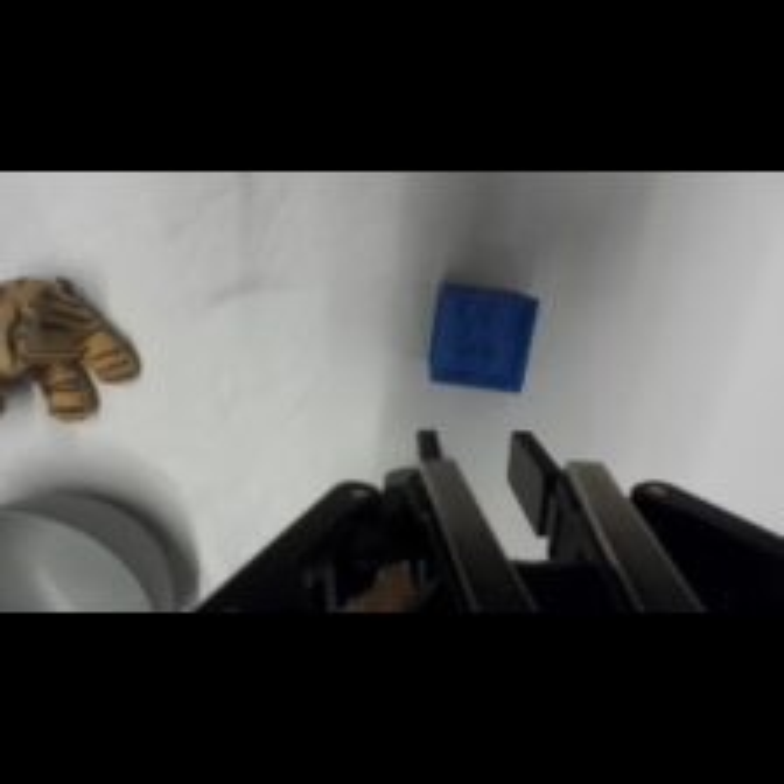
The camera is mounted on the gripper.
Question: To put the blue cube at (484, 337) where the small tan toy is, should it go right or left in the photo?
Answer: left

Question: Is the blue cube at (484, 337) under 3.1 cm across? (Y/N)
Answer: N

